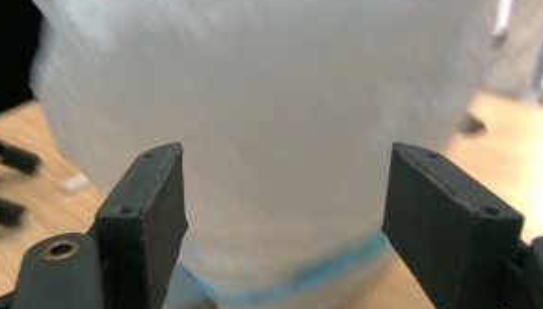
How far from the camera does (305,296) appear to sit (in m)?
0.239

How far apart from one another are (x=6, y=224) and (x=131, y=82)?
0.299 meters

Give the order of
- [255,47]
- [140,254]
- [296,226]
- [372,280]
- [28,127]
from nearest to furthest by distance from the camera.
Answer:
[140,254]
[255,47]
[296,226]
[372,280]
[28,127]

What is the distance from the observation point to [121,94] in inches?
5.62

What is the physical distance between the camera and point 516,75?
1886mm

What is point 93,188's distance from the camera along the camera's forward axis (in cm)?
40.8

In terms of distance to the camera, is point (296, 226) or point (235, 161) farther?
point (296, 226)

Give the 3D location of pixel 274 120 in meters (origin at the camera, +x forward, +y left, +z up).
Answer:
(0.143, -0.001, 0.012)

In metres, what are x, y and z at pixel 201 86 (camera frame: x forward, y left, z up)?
(0.136, 0.024, 0.023)

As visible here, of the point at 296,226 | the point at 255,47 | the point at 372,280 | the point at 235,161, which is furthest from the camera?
the point at 372,280

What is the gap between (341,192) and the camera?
0.168 meters

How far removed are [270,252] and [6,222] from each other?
287mm

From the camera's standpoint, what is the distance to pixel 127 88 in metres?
0.141

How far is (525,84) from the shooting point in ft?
5.895

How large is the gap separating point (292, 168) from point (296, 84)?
3.5 centimetres

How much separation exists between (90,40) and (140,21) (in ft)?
0.070

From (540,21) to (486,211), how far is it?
9.580 feet

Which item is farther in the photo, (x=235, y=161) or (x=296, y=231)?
(x=296, y=231)

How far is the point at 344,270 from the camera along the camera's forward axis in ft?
0.732

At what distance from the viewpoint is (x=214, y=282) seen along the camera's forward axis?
0.222 meters

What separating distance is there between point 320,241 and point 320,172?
42 millimetres

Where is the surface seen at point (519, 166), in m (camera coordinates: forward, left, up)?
(0.383, -0.228, -0.011)

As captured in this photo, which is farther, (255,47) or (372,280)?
(372,280)
